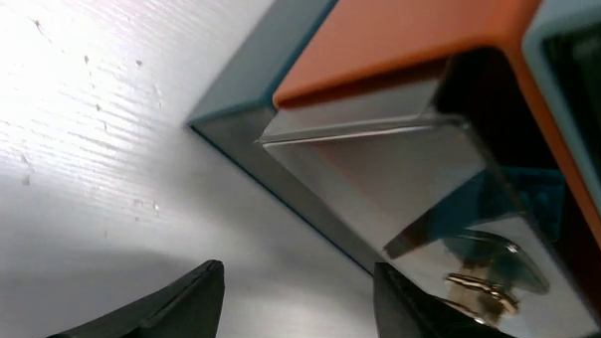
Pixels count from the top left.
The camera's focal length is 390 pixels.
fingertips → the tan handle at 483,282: 2.6 inches
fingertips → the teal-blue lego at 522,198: 3.4 inches
